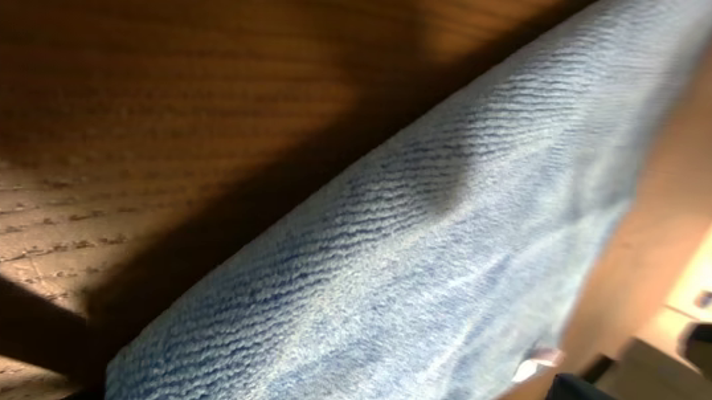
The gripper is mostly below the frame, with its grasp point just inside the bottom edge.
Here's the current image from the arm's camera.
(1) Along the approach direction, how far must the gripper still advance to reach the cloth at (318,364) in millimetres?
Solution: Roughly 25 millimeters.
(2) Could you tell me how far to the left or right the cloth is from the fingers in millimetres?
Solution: Left: 6 millimeters.
